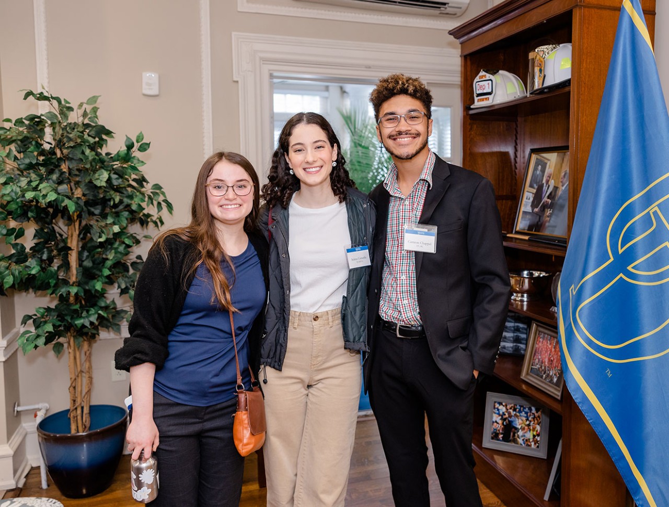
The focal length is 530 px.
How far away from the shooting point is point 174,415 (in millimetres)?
1535

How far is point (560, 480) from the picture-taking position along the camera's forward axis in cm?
230

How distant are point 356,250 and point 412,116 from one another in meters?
0.51

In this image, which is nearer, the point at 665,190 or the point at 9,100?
the point at 665,190

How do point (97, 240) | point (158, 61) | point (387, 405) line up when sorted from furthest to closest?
1. point (158, 61)
2. point (97, 240)
3. point (387, 405)

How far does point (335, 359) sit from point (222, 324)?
44 cm

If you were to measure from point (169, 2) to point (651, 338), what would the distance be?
112 inches

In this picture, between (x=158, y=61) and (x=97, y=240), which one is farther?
(x=158, y=61)

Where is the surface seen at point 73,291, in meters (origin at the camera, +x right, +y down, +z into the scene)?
(-1.22, 0.18, 2.49)

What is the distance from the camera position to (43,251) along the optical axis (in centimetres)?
252

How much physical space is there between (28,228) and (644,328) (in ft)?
9.50

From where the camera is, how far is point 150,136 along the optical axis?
302cm

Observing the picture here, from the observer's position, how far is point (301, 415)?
1.86 m

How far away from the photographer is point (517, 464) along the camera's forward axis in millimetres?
2555

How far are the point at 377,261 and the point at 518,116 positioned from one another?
1.38m

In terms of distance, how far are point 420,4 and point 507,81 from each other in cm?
114

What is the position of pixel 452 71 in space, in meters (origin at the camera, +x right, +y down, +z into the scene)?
(0.79, -1.20, 3.53)

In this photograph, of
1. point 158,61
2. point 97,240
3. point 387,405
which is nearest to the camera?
point 387,405

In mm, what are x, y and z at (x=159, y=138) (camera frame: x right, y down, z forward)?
(-996, -652, 3031)

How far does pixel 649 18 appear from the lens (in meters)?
2.02

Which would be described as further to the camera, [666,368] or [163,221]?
[163,221]

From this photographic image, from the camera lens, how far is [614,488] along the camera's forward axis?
6.86 feet

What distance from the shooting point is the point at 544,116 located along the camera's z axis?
104 inches
